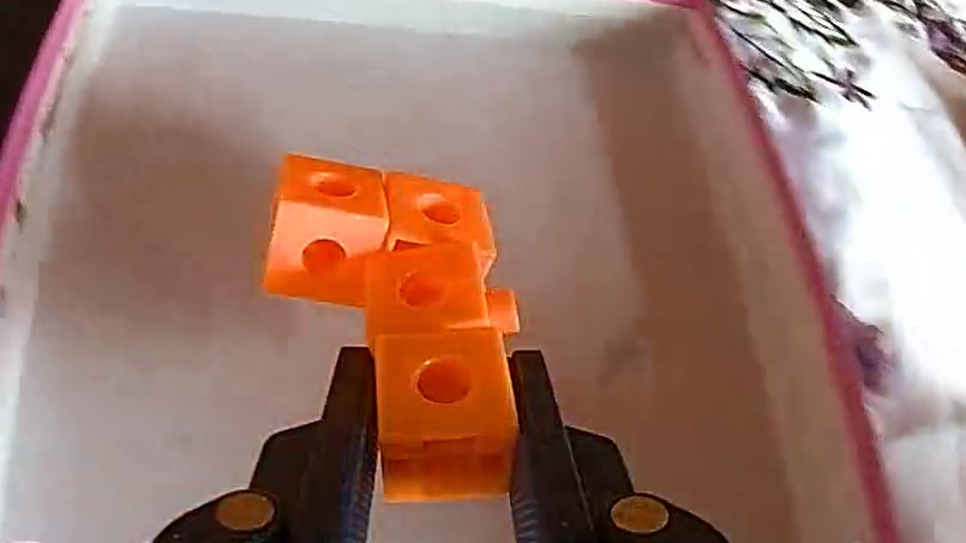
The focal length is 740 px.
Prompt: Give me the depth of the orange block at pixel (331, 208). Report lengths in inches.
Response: Approximately 5in.

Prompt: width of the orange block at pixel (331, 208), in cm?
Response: About 2cm across.

